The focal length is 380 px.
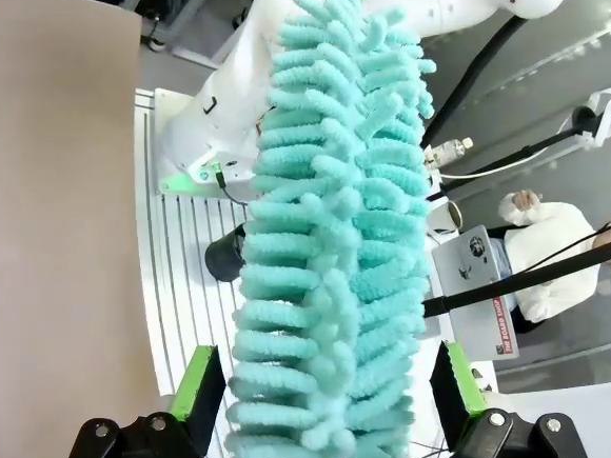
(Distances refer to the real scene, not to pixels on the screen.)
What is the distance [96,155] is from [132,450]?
0.47m

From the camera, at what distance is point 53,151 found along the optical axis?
0.41 metres

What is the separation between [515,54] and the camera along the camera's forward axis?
6.170ft

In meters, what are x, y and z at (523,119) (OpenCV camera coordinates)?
(1.276, -0.655, 1.935)

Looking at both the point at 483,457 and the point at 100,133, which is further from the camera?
the point at 100,133

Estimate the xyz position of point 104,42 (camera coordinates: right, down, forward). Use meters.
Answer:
(-0.328, -0.308, 0.514)

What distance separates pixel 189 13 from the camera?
166.2 centimetres

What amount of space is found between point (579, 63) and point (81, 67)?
2.33 meters

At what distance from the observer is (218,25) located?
2.18 m

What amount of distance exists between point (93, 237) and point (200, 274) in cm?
26.5

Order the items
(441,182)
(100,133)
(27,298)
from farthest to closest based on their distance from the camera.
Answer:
(441,182) > (100,133) > (27,298)

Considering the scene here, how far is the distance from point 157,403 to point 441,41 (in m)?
2.55

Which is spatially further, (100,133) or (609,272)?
(609,272)

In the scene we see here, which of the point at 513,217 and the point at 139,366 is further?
the point at 513,217

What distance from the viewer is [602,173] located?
1714mm

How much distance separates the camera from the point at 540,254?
1422 mm

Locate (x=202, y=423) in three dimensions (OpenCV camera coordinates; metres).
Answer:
(-0.033, 0.062, 0.108)

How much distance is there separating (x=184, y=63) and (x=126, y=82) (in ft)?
5.55

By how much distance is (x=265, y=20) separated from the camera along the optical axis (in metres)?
0.50

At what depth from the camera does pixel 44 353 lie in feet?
1.08

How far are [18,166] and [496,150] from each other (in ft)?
7.58

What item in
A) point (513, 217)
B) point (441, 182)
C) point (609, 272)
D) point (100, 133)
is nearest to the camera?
point (100, 133)

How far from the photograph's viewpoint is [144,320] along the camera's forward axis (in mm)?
428
